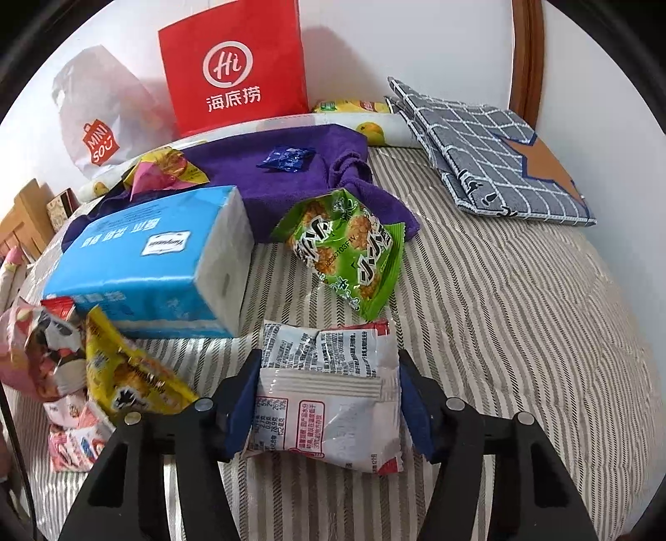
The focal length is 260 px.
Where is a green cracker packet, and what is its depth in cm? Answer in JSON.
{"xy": [350, 246], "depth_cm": 13.5}
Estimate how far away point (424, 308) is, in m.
0.148
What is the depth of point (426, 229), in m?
0.199
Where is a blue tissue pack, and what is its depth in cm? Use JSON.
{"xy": [154, 258], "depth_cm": 10.1}
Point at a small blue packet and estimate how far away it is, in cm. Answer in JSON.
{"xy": [285, 159], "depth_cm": 26.2}
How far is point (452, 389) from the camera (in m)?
0.113
